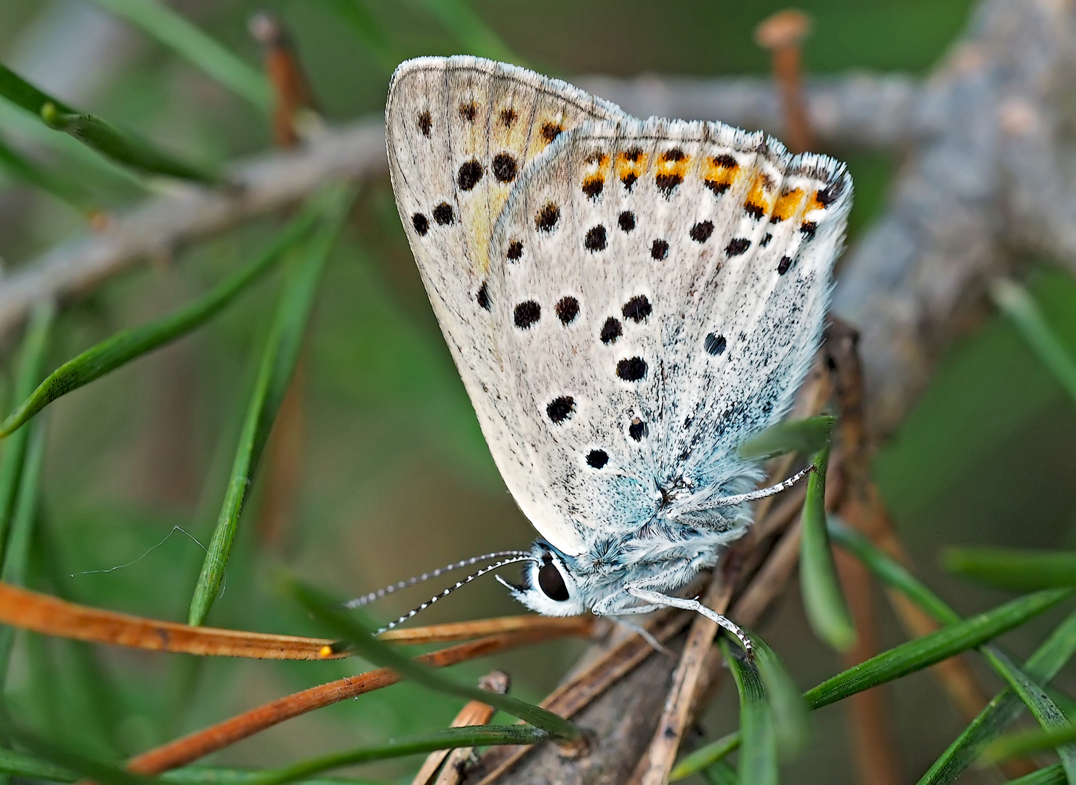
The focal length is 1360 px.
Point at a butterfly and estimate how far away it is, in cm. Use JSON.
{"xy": [613, 311], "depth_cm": 4.3}
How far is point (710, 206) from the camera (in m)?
0.043
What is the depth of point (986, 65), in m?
0.046
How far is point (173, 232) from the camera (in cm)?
4.3
